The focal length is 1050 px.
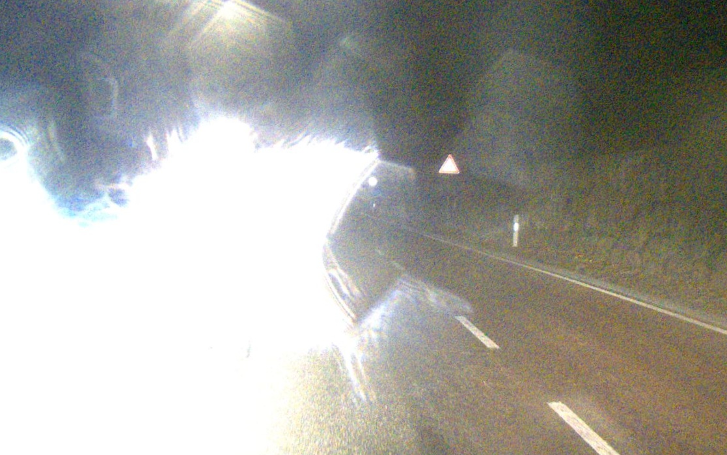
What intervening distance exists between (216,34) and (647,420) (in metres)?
19.1

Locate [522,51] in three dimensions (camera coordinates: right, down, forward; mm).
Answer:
(7109, -7488, 46468)

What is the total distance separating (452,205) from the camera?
43.7 m

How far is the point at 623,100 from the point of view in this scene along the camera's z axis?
1385 inches

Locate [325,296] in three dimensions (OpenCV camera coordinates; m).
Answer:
(-0.61, 1.04, 16.62)

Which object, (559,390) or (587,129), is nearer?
(559,390)

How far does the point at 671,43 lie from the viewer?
2950 cm

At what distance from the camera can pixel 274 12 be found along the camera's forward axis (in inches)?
982

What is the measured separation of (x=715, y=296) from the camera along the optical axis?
15.4 meters

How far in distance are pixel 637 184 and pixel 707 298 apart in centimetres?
631

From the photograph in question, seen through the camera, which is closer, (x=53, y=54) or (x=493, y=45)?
(x=53, y=54)

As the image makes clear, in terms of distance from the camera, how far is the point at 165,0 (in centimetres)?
2466

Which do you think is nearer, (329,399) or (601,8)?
(329,399)

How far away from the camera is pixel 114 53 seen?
688 inches

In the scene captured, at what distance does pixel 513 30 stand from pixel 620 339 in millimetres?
41907

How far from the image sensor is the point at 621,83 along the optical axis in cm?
3873

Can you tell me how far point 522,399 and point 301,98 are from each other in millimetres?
17626

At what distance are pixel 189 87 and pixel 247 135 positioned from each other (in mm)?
1747

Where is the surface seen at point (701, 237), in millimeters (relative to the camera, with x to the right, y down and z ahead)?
(5546, 159, 17116)

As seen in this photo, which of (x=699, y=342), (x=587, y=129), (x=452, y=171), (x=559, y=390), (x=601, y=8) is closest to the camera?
(x=559, y=390)

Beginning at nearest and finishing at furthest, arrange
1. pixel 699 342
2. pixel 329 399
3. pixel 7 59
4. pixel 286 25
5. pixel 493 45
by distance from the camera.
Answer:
pixel 329 399
pixel 699 342
pixel 7 59
pixel 286 25
pixel 493 45

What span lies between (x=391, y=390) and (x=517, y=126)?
35.7 metres

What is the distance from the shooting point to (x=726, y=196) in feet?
54.2
